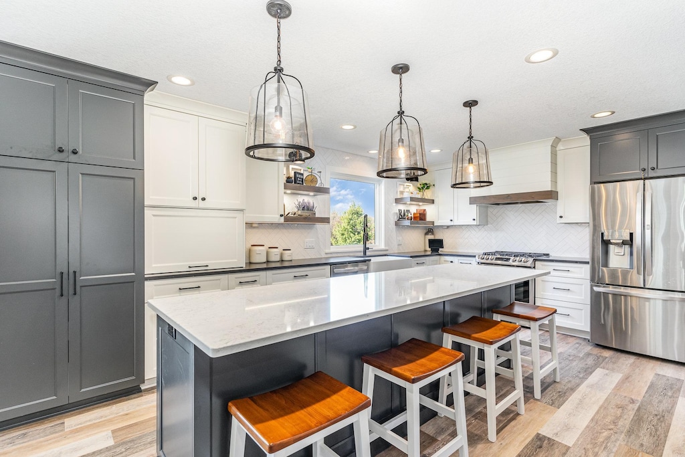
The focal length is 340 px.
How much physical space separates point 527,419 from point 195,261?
283 cm

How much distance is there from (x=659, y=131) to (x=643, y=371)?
2323 millimetres

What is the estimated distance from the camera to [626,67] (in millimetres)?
2387

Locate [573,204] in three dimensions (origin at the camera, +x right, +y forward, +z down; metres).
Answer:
(2.88, 4.27, -0.30)

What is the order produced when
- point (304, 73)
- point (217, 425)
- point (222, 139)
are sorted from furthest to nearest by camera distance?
point (222, 139) > point (304, 73) > point (217, 425)

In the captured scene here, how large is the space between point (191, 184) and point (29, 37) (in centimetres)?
134

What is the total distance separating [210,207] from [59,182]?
3.54 feet

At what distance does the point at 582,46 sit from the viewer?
2.12m

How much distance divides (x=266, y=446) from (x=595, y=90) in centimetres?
339

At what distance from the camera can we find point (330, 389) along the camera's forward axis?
1401mm

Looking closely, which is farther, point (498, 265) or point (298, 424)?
point (498, 265)

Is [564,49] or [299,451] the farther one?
[564,49]

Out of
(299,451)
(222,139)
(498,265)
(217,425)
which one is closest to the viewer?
(217,425)

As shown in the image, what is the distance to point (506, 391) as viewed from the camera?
105 inches

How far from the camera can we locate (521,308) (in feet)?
9.32

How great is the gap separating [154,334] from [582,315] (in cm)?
446

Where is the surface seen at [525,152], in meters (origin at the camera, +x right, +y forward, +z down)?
(2.41, 4.50, -1.00)

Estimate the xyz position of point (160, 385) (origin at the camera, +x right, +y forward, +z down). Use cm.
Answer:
(-92, 173, 80)

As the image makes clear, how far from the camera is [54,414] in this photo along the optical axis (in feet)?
7.71

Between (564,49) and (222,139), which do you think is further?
(222,139)

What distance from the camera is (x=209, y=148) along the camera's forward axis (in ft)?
10.2

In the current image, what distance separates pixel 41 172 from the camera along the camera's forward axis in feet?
7.48

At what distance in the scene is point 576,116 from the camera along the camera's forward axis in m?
3.42
